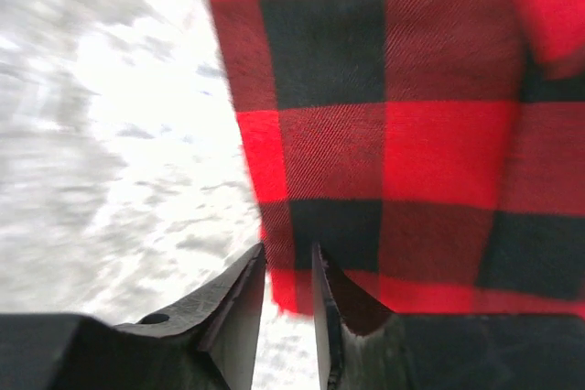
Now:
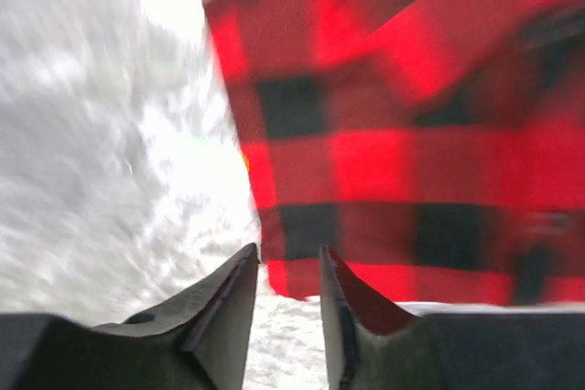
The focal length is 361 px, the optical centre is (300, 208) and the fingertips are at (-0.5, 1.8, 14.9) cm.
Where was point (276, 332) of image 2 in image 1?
[274, 341]
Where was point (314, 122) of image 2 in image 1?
[356, 78]
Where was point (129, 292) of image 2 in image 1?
[83, 292]
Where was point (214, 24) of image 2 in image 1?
out of view
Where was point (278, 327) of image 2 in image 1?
[279, 336]
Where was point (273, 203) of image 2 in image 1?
[280, 196]
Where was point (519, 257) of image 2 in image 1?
out of view
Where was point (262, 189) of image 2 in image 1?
[265, 174]
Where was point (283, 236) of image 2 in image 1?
[292, 239]
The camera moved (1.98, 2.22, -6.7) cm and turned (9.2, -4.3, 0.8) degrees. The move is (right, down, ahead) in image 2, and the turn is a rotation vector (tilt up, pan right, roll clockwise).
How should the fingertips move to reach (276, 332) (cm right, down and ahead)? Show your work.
In image 1: (274, 341)
Lens distortion: small
Corrected for the turn = (274, 341) rotated by (-9.2, 4.3, -0.8) degrees = (303, 411)
Parallax in y = 411 - 332 = 79 px
Pixels from centre = 411 - 208 = 203 px
Depth = (focal length * move down - pixels from centre * move ahead) / parallax = (361 * 2.22 - 203 * (-6.7)) / 79 = (801.42 - (-1360.1)) / 79 = 2161.52 / 79 = 27.4 cm
Right of the camera = (x - centre x) * depth / focal length = (276 - 300) * 27.4 / 361 = -1.8 cm
Down from the camera = (y - centre y) * depth / focal length = (332 - 208) * 27.4 / 361 = 9.4 cm
From the fingertips = (right, down, depth) - fingertips = (-1.8, 9.4, 27.4) - (-0.5, 1.8, 14.9) = (-1.3, 7.6, 12.5) cm
Between the fingers? no
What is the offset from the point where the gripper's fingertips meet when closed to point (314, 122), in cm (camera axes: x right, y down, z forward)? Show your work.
In image 1: (356, 78)
Lens distortion: small
Corrected for the turn = (356, 78) rotated by (-9.2, 4.3, -0.8) degrees = (380, 138)
Parallax in x = 380 - 314 = 66 px
Pixels from centre = 380 - 300 = 80 px
Depth = (focal length * move right - pixels from centre * move ahead) / parallax = (361 * 1.98 - 80 * (-6.7)) / 66 = (714.78 - (-536)) / 66 = 1250.78 / 66 = 19.0 cm
Right of the camera = (x - centre x) * depth / focal length = (314 - 300) * 19.0 / 361 = 0.7 cm
Down from the camera = (y - centre y) * depth / focal length = (122 - 208) * 19.0 / 361 = -4.5 cm
From the fingertips = (right, down, depth) - fingertips = (0.7, -4.5, 19.0) - (-0.5, 1.8, 14.9) = (1.2, -6.3, 4.1) cm
Between the fingers? no
